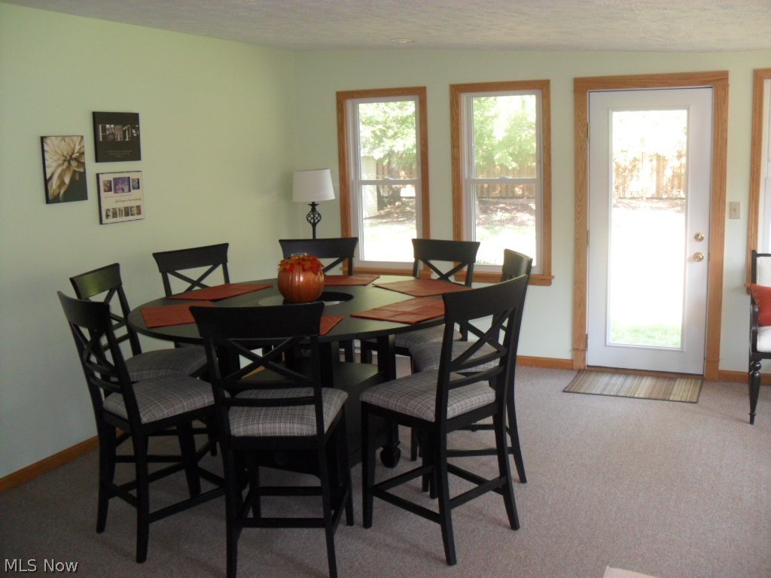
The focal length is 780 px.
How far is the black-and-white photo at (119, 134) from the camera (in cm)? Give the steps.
Opposite edges: (114, 111), (114, 162)
True span ≈ 30.4 cm
Span in pixels = 162 - 111 = 51 px
Distance = focal length · true span / span in pixels = 780 · 30.4 / 51 = 464.9 cm
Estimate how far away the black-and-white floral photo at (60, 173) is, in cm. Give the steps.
Opposite edges: (61, 135), (67, 202)
True span ≈ 37.1 cm
Span in pixels = √((67 - 61)² + (202 - 135)²) = 67 px
Distance = focal length · true span / span in pixels = 780 · 37.1 / 67 = 431.9 cm
